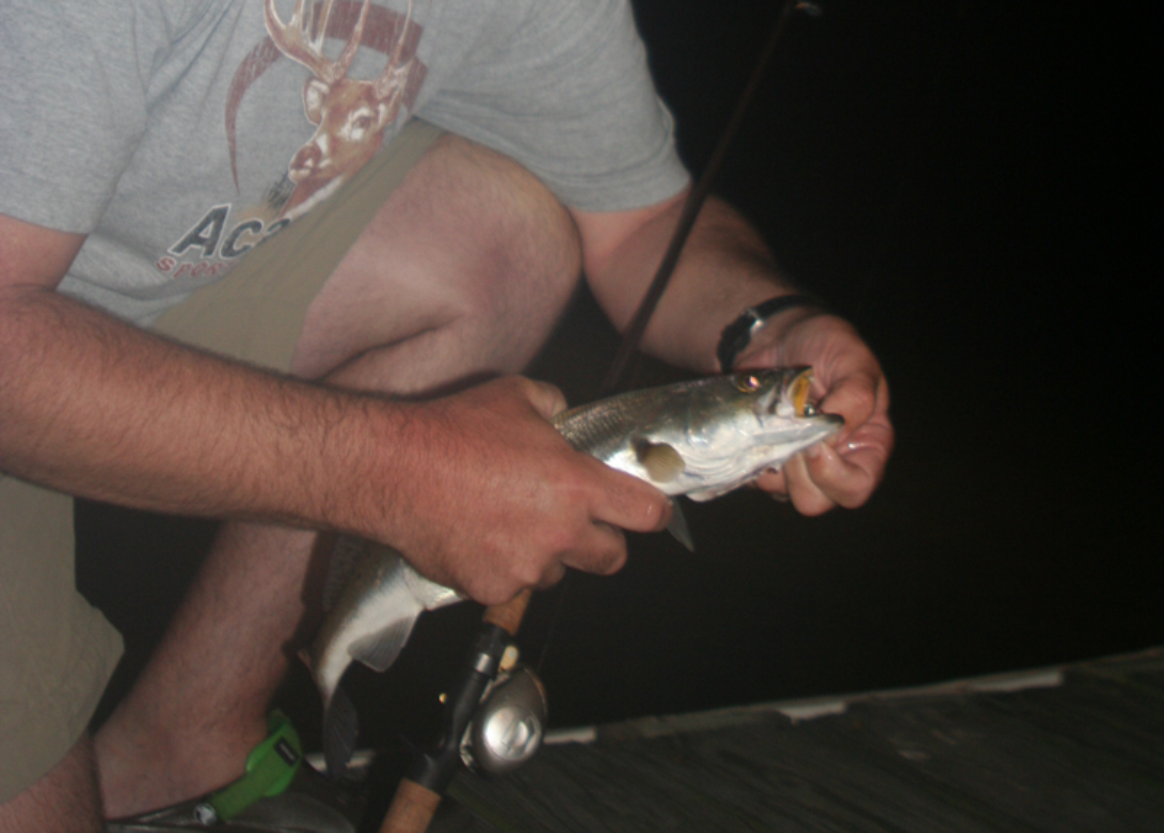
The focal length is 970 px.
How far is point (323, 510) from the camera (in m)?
0.423
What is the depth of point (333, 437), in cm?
41.9
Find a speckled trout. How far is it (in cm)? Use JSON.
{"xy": [611, 433], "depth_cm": 46.4}
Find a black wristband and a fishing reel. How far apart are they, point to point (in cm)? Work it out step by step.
Black wristband: pixel (752, 324), depth ≈ 56.4 cm
Fishing reel: pixel (507, 720), depth ≈ 45.1 cm
Gap across the image ≈ 23.6 cm
Depth gap = 56.4 − 45.1 = 11.3 cm
Distance = √(gap across the image² + depth gap²) = √(23.6² + 11.3²) = 26.2 cm
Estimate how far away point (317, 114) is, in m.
0.471
